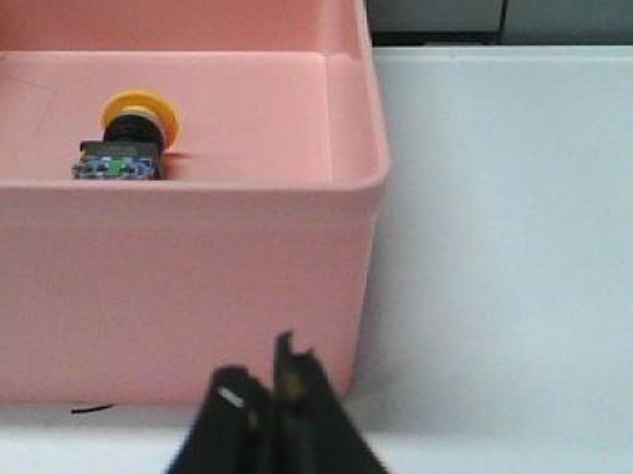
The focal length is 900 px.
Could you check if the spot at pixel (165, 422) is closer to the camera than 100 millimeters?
No

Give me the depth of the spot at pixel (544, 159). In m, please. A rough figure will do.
That's 0.47 meters.

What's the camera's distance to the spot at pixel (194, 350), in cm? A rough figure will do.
31 centimeters, roughly.

